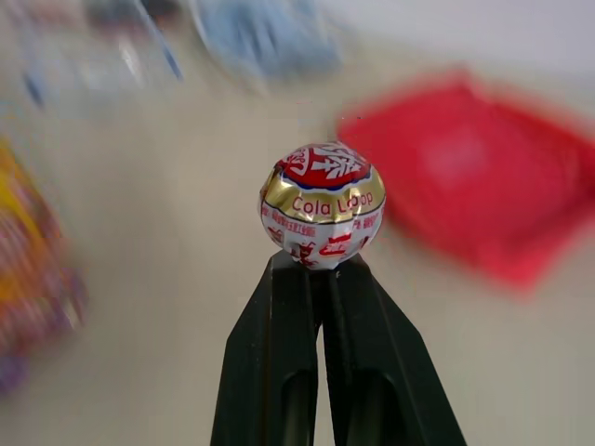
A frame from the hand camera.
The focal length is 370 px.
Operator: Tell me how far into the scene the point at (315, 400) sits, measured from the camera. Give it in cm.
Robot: ~6.1 centimeters
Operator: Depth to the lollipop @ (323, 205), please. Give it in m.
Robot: ~0.070 meters
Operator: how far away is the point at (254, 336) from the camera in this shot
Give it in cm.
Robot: ~6.4 centimeters
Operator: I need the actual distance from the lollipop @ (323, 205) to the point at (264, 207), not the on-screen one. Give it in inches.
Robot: ~0.5 inches
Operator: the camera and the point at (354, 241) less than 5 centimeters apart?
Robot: nope
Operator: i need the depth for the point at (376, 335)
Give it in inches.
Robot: ~2.5 inches
